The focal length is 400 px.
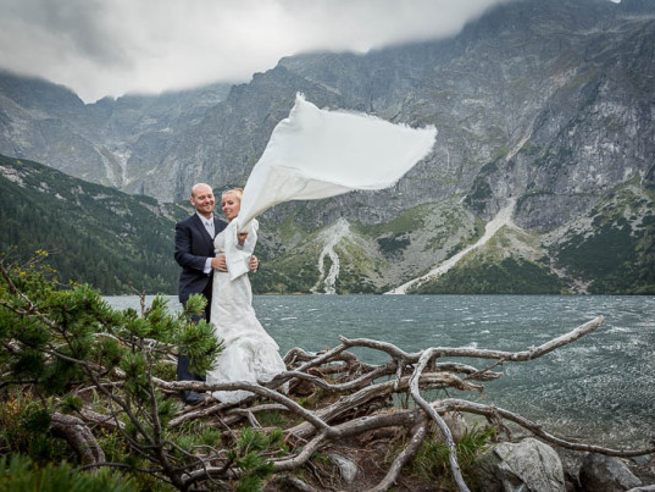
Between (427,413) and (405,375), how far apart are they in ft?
4.12

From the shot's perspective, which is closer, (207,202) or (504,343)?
(207,202)

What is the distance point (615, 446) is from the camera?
9.55 m

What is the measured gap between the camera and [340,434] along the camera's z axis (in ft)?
16.1

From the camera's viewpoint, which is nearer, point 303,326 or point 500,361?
point 500,361

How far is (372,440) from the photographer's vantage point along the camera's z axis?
5525 mm

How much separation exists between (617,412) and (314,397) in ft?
37.3

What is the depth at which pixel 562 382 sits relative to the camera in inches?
637

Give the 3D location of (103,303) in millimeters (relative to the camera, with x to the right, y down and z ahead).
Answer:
(-1394, 356, 2448)

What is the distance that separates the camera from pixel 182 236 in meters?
6.38

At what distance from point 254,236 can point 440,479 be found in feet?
12.5

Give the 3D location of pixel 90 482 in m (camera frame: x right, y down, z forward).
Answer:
(-0.71, 0.71, 1.19)

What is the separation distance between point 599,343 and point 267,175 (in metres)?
31.1

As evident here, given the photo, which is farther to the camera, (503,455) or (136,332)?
(503,455)

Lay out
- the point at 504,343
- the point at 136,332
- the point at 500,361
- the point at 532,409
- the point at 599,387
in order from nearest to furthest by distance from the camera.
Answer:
1. the point at 136,332
2. the point at 500,361
3. the point at 532,409
4. the point at 599,387
5. the point at 504,343

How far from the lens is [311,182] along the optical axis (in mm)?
3553

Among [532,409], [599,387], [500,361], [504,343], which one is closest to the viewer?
[500,361]

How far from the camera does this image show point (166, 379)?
25.9ft

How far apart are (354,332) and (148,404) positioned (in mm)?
37855

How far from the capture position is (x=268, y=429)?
16.5 ft

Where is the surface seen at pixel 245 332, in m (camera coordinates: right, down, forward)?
(-1.26, 1.33, 6.12)

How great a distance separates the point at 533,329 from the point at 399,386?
39.9m

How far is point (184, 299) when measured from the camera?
5.99 metres
